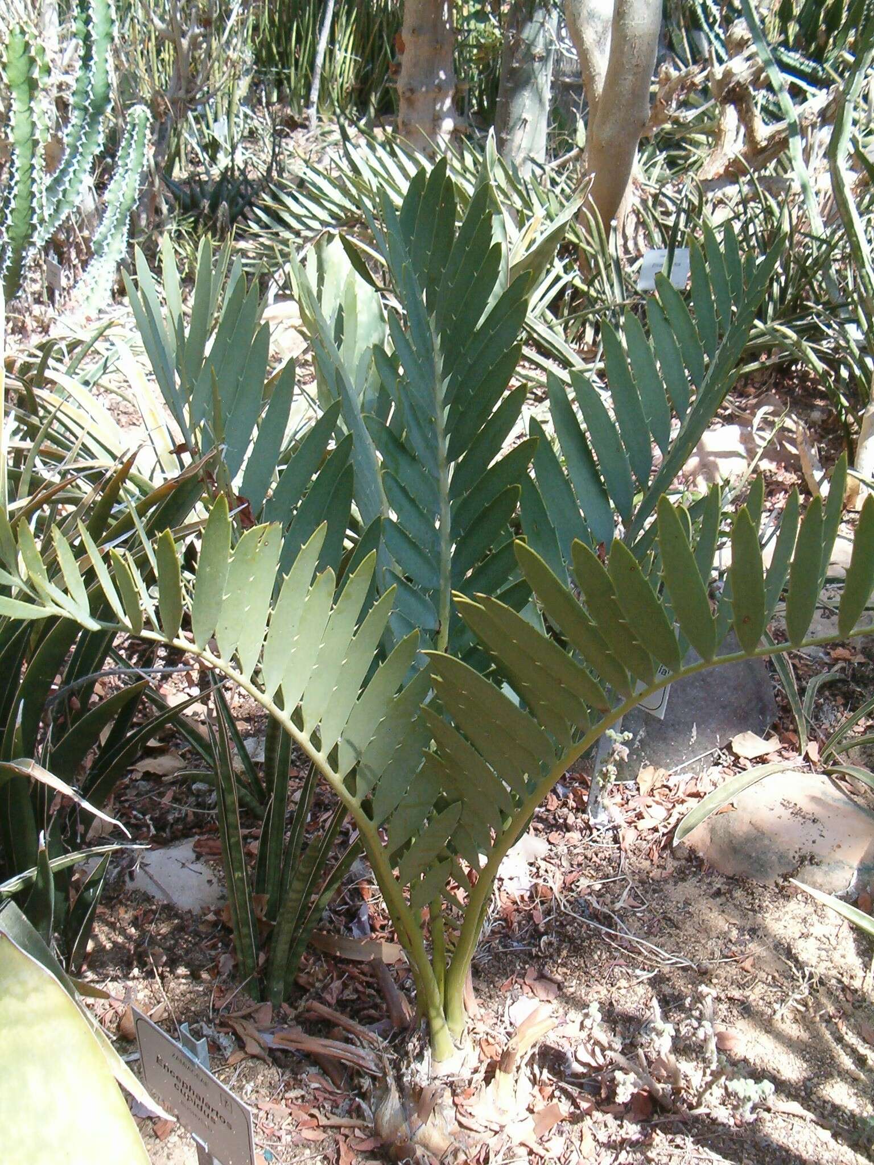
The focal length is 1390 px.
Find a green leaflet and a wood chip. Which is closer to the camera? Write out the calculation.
Green leaflet: at (685, 583), depth ≈ 104.8 cm
Wood chip: at (357, 947), depth ≈ 147.9 cm
Depths: 104.8 < 147.9
Answer: green leaflet
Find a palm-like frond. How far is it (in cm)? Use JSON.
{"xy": [437, 403], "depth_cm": 134.8}
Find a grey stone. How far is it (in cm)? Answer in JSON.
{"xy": [701, 715], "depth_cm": 185.9}
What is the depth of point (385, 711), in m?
1.183
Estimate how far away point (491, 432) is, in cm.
132.9
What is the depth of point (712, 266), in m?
1.394
